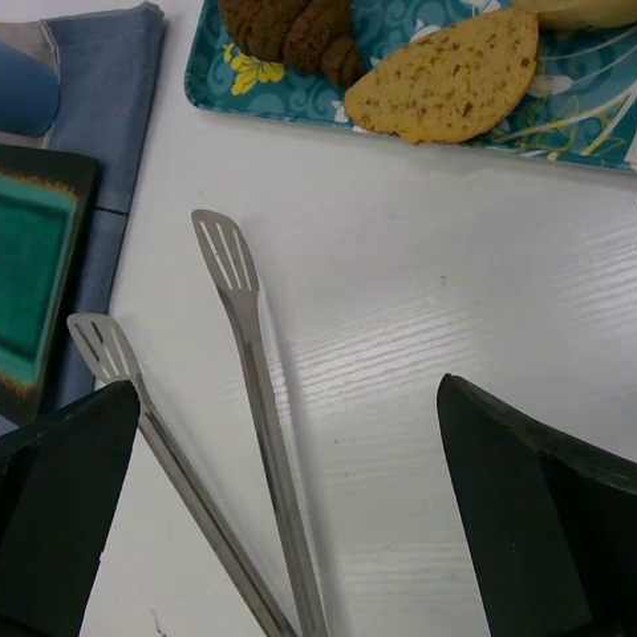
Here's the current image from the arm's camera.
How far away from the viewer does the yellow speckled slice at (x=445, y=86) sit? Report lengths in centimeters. That's 24.2 centimeters.
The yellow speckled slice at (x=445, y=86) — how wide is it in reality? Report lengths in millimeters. That'd be about 86 millimeters.
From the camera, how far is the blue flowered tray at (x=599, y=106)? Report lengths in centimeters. I'd estimate 23.1 centimeters.
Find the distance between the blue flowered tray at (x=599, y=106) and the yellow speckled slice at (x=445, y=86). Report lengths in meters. My estimate is 0.068 meters.
